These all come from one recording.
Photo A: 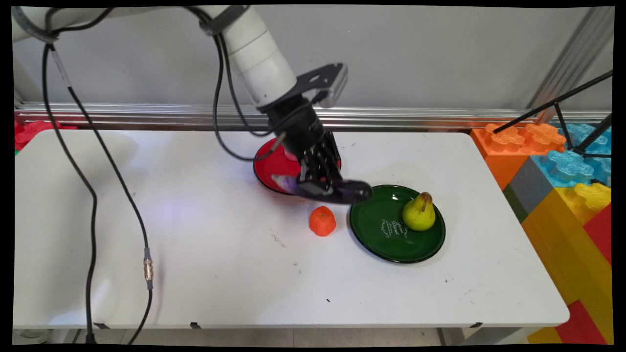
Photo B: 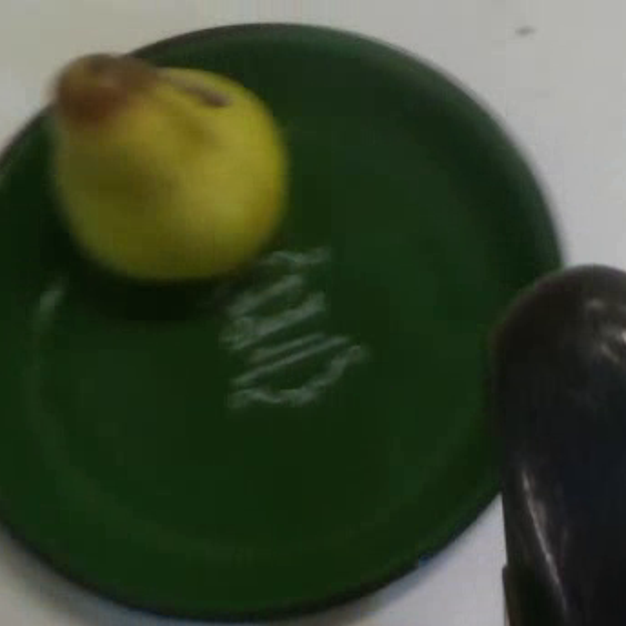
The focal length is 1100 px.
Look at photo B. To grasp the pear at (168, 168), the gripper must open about 0.080 m.
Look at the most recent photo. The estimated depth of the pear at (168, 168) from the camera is 0.364 m.
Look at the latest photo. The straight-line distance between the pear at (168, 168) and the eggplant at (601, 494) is 0.251 m.
